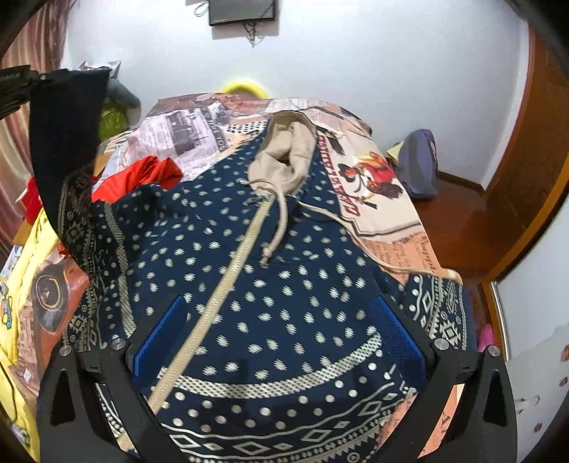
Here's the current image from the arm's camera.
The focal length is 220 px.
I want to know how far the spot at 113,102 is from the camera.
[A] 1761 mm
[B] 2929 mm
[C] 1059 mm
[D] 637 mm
[C] 1059 mm

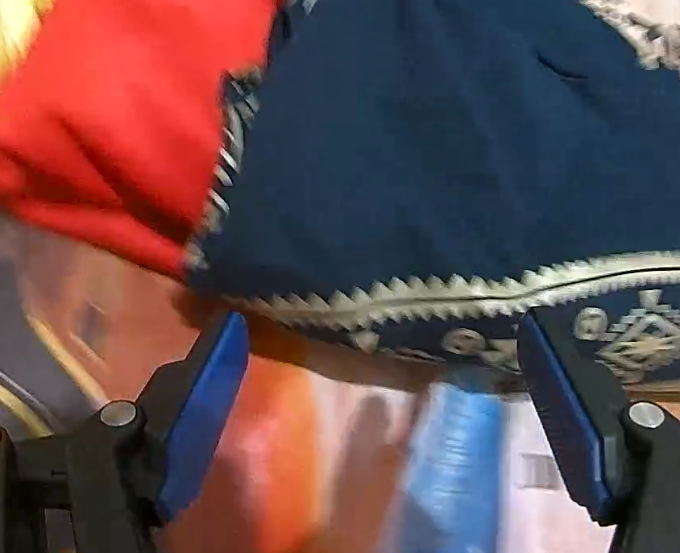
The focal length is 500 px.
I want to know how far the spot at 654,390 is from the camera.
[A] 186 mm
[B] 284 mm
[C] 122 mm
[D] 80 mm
[A] 186 mm

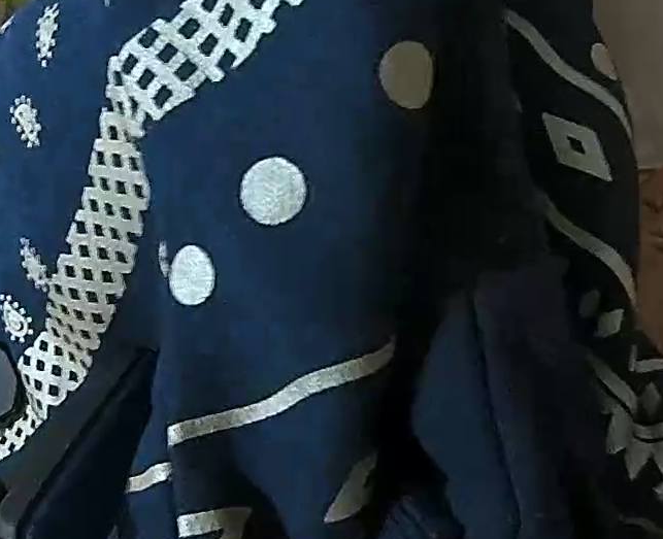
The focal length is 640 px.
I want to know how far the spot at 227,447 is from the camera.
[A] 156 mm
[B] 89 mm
[B] 89 mm

